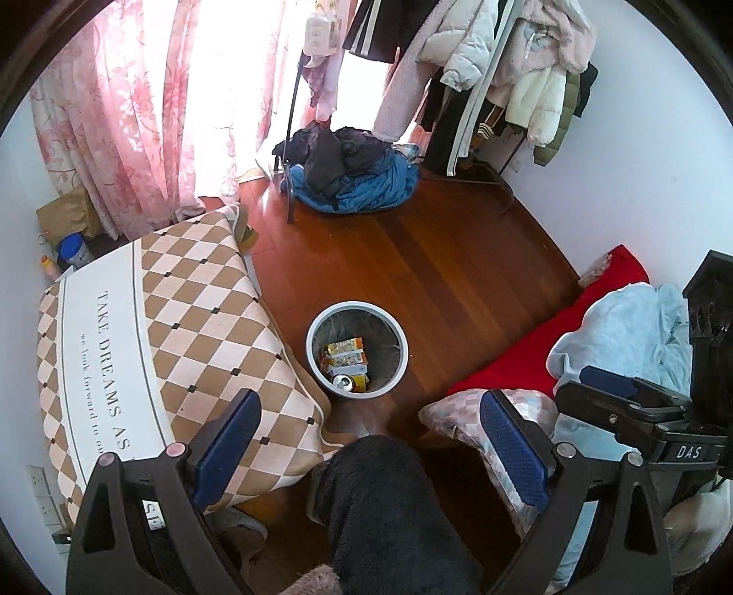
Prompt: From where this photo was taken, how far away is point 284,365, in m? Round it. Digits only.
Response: 0.45

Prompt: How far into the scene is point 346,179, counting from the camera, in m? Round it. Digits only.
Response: 1.03

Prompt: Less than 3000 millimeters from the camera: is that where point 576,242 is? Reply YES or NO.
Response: YES

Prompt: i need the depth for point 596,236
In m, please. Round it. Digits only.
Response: 1.27

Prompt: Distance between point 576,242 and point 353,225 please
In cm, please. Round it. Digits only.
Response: 143

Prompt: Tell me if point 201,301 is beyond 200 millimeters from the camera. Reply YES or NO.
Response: YES

